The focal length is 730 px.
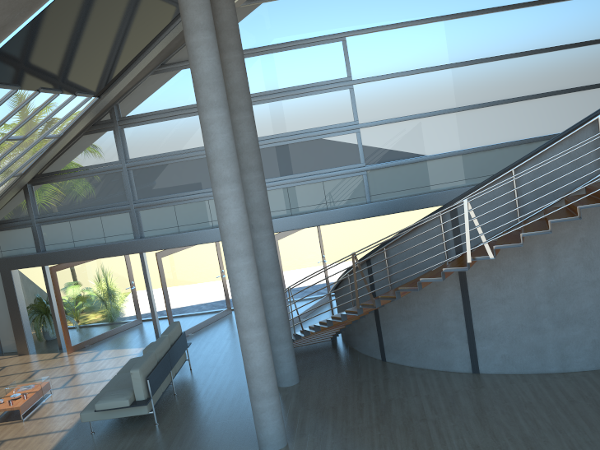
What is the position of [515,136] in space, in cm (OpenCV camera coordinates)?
(449, -185, 1533)

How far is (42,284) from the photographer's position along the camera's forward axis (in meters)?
26.9

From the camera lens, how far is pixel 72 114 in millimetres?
13695

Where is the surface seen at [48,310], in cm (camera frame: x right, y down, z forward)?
(-608, 207, 1755)

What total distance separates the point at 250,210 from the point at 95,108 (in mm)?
4730

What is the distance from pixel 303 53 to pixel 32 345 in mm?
8991

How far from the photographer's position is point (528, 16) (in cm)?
1508

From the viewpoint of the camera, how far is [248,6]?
14.8 metres

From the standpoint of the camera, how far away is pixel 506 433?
8.79m

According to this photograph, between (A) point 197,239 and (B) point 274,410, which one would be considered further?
(A) point 197,239

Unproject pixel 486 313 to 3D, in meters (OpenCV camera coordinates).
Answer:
(2.69, 1.29, 10.62)

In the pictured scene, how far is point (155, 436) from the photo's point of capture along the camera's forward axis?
10445mm

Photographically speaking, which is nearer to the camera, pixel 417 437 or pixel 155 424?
pixel 417 437

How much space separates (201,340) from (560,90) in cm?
912

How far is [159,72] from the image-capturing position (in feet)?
49.5

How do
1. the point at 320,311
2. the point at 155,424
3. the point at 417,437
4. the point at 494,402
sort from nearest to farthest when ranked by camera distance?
the point at 417,437 → the point at 494,402 → the point at 155,424 → the point at 320,311

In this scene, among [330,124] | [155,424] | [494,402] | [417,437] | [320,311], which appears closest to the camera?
[417,437]

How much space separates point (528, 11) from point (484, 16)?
3.09ft

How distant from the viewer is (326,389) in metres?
11.2

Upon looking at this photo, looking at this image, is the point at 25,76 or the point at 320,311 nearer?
the point at 25,76

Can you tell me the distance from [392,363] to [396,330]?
0.62 metres

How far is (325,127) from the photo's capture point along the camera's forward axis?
15.0 meters

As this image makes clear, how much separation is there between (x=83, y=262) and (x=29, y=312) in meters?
2.25
